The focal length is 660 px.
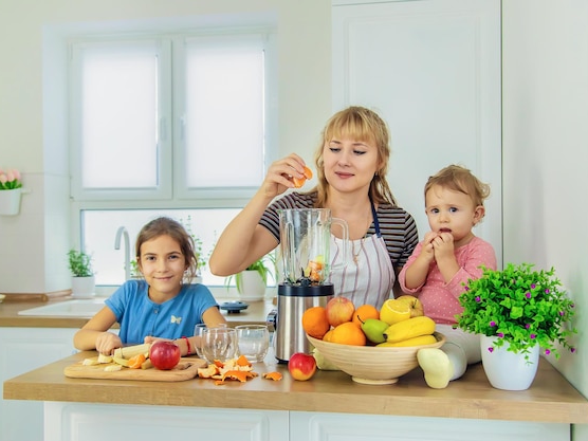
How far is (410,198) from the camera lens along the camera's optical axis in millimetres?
2451

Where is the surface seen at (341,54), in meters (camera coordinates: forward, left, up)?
(2.49, -0.18, 0.63)

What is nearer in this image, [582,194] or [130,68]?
[582,194]

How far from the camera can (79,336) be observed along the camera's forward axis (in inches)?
69.7

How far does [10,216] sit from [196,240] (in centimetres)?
95

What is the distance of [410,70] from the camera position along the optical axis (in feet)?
8.07

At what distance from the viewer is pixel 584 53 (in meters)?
1.23

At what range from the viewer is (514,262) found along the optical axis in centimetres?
202

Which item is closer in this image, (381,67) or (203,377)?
(203,377)

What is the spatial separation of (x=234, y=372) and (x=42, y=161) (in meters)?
2.38

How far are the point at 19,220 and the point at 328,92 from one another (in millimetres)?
1690

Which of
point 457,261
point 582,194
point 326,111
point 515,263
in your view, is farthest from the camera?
point 326,111

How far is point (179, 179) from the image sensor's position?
3.47 metres

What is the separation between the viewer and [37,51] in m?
3.34

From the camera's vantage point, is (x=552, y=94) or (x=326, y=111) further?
(x=326, y=111)

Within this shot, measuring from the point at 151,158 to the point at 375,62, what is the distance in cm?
150

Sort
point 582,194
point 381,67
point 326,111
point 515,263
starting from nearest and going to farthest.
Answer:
point 582,194, point 515,263, point 381,67, point 326,111

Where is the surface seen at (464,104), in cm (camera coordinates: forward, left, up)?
(242, -62, 42)

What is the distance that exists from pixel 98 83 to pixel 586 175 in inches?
115

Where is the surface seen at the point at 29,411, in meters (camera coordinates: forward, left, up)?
(2.80, 1.13, -0.82)

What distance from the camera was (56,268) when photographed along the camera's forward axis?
3.43 m

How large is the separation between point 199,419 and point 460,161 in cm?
146

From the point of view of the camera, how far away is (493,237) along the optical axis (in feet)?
7.67
